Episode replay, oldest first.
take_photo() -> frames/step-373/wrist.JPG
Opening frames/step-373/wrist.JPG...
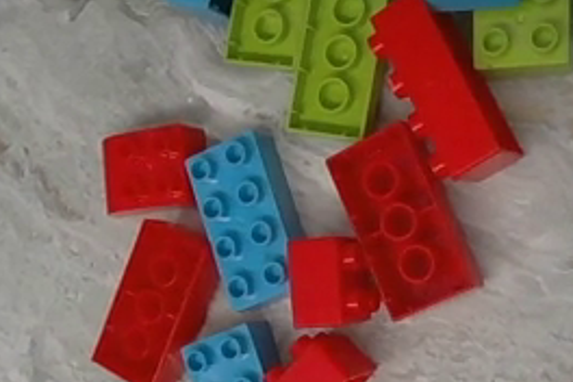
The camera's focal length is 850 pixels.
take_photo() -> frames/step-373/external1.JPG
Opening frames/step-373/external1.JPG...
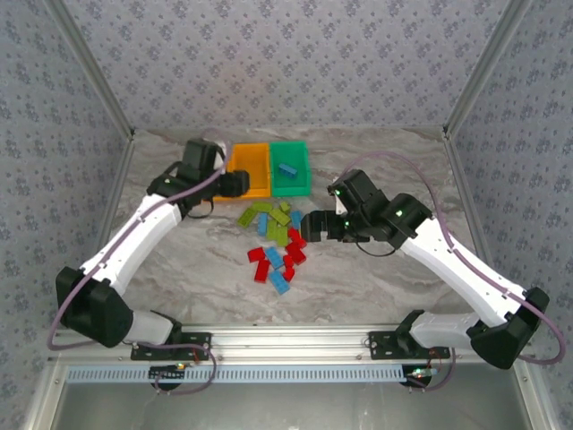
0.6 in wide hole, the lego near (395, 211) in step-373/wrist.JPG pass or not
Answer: nope
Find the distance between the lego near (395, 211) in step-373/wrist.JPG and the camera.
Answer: about 12 in
